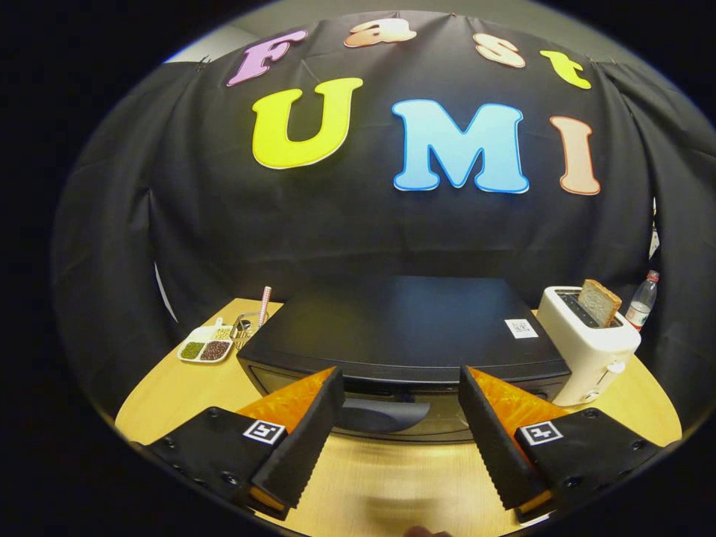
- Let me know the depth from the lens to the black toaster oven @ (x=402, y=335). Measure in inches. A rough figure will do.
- 9 inches
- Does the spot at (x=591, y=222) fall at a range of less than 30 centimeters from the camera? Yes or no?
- no
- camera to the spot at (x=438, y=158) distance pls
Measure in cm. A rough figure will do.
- 52 centimeters
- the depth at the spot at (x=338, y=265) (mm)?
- 658 millimeters
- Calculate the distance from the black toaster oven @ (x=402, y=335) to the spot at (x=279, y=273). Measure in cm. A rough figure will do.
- 54 centimeters
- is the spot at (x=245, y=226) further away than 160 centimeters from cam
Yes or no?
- no
